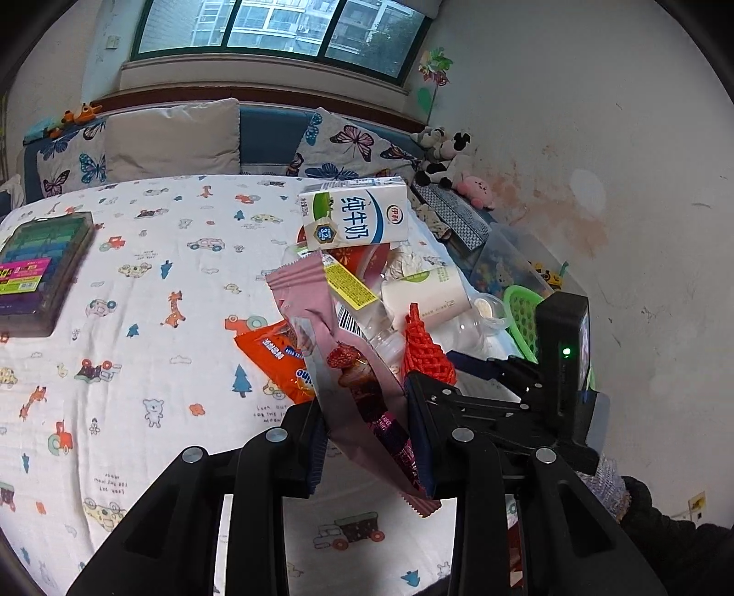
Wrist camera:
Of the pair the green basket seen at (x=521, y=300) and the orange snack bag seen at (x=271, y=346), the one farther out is the green basket.
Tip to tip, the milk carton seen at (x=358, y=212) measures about 107mm.
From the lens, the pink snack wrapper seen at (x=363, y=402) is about 101mm away.
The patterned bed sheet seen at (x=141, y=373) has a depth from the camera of 194mm.
